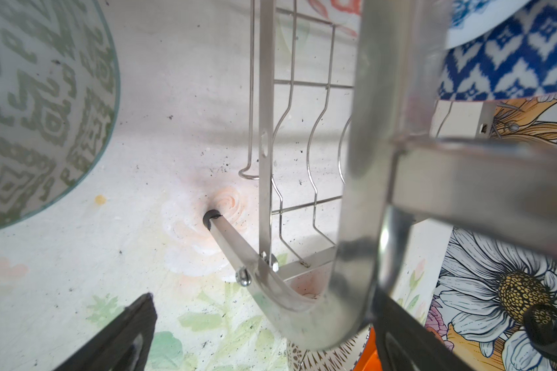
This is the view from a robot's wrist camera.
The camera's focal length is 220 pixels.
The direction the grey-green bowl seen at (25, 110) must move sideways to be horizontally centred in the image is right.
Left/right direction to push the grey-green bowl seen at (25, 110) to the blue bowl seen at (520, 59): right.
